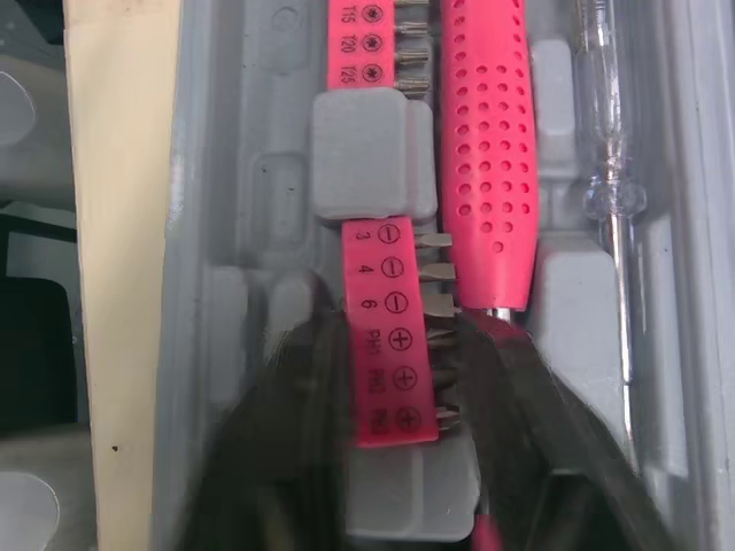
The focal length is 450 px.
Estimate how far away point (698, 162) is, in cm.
9.8
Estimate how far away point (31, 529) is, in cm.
21.3
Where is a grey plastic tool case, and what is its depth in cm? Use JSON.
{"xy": [250, 261], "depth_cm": 11.3}
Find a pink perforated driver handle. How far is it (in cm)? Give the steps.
Pixel: (488, 155)
Endpoints: (442, 154), (535, 154)
Size in the image = 535 − 442 = 93 px
True size ≈ 2.2 cm
Distance = focal length × true size / size in the image = 450 × 2.2 / 93 = 10.6 cm
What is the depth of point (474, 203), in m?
0.103
